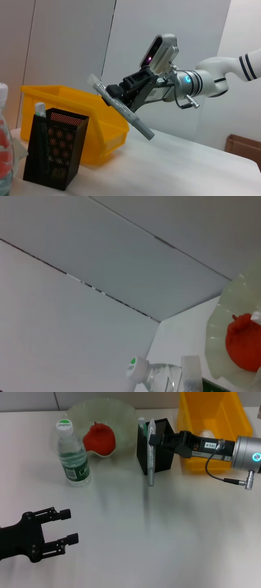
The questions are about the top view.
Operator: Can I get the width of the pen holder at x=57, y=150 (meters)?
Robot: Approx. 0.097 meters
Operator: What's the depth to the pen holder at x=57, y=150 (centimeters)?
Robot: Approx. 39.6 centimeters
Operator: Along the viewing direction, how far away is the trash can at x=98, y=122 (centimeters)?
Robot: Approx. 48.5 centimeters
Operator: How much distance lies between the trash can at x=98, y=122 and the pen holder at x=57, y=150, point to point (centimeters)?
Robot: Approx. 11.0 centimeters
